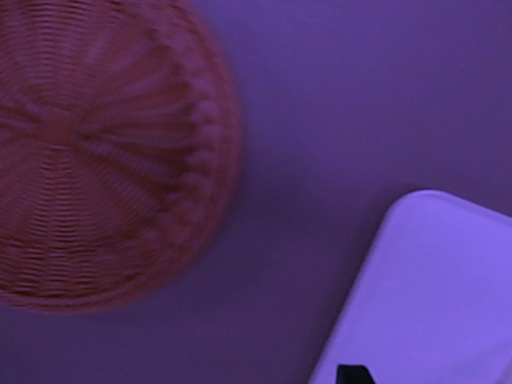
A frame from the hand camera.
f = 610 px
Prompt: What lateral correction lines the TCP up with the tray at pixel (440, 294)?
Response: I'd say 21.8 centimeters right.

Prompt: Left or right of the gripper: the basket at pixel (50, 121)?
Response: For the basket at pixel (50, 121), it's left.

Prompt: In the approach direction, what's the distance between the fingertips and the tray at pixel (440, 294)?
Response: Something like 35.4 centimeters.

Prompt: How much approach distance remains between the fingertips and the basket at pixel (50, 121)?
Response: 35.6 centimeters ahead.

